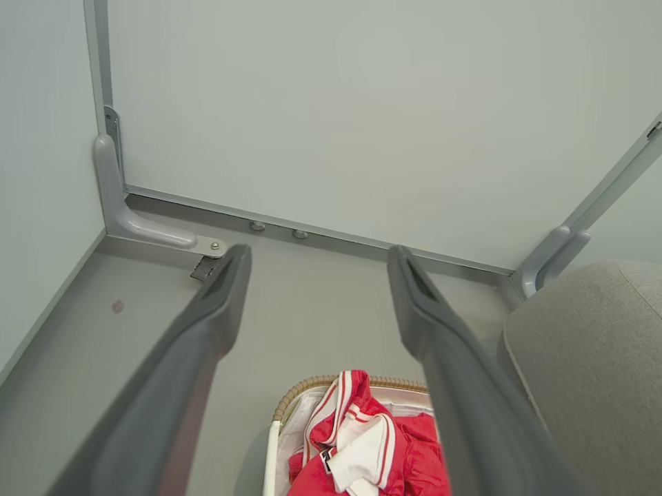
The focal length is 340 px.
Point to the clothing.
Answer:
(364, 441)

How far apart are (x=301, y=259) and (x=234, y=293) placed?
69.6 centimetres

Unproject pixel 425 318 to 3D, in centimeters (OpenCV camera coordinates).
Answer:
(2.2, 1.6, 8.1)

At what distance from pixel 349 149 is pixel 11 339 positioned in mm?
579

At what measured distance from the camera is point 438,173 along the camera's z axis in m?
0.683

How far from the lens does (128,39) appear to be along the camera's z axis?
0.481m

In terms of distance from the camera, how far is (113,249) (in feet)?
2.071

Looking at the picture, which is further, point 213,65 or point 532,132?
point 532,132

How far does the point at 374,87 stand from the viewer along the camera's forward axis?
1.844ft

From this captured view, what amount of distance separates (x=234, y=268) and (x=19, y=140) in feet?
1.246

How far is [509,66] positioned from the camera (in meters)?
0.552

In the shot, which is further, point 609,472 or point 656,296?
point 656,296

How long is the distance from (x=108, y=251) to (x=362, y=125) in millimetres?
542

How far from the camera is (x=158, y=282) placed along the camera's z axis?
2.016 feet

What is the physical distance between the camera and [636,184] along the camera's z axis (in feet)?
2.385

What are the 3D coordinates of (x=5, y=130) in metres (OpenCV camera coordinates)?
(-0.311, -0.112, 0.287)

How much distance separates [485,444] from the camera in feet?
0.186

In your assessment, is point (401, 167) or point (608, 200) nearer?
point (401, 167)
